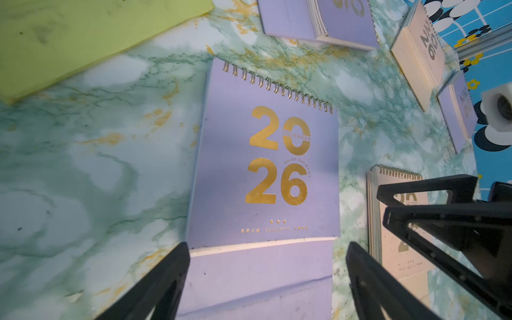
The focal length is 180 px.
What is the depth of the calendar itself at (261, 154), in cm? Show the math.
Real size ≈ 14.2 cm
Edges: (260, 76), (263, 241)
Apparent size = √((263 − 260)² + (241 − 76)²) = 165 px
Depth = focal length × real size / apparent size = 180 × 14.2 / 165 = 15.5 cm
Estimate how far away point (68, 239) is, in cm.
10.6
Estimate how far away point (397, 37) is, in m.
0.356
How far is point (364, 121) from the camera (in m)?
0.268
